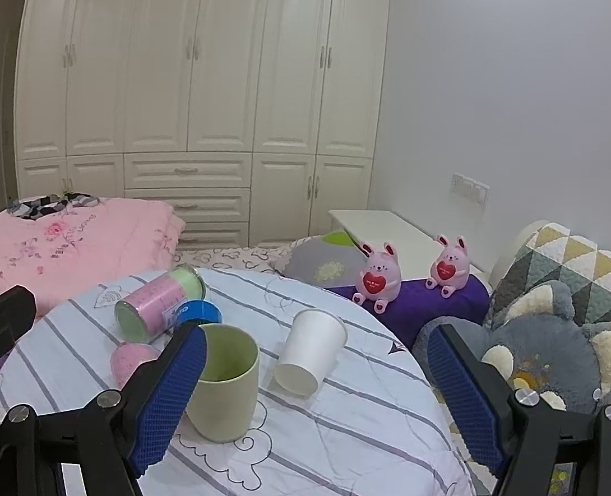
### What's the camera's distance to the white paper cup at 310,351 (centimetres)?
36.6 centimetres

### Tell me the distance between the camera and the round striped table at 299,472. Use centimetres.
27.0 centimetres

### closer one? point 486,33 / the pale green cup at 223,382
The pale green cup at 223,382

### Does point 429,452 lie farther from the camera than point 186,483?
Yes

